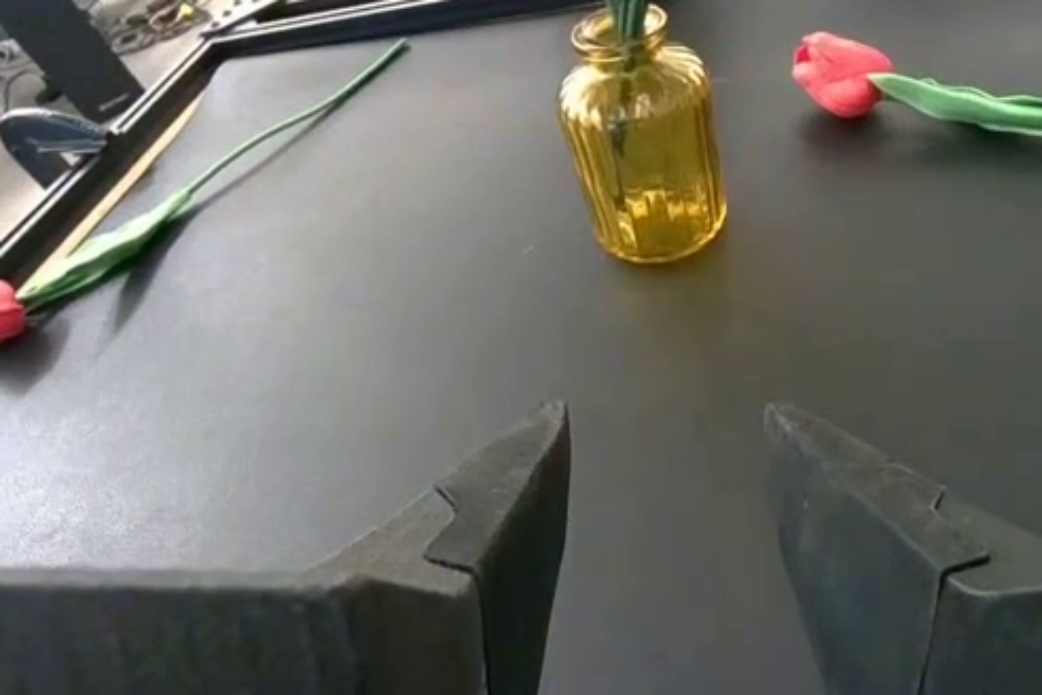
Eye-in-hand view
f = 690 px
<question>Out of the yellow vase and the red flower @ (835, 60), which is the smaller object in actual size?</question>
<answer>The red flower.</answer>
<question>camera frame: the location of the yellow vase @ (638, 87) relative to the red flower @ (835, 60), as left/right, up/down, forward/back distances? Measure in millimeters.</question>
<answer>96 mm to the left, 38 mm down, 72 mm back.</answer>
